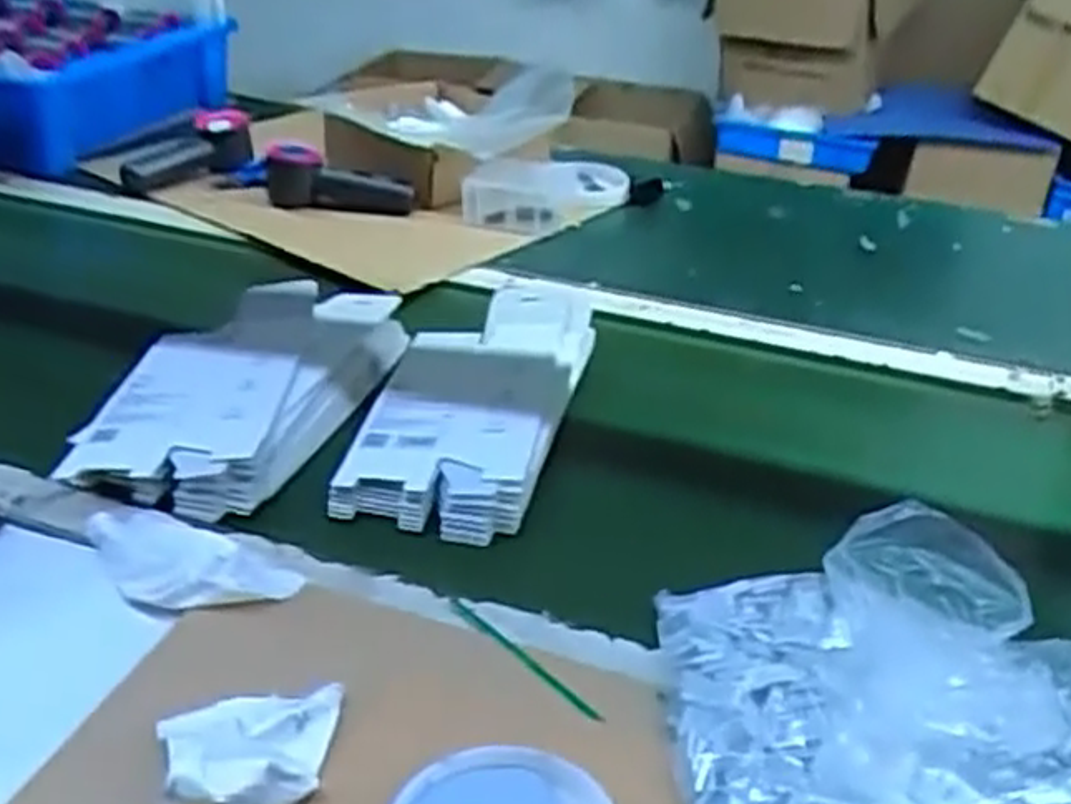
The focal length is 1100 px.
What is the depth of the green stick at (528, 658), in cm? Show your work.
Edges: (449, 599), (603, 721)
Real span ≈ 10.5 cm
Span in the image = √((603 − 449)² + (721 − 599)²) = 196 px
Depth = focal length × real span ÷ span in the image = 1100 × 10.5 ÷ 196 = 58.9 cm
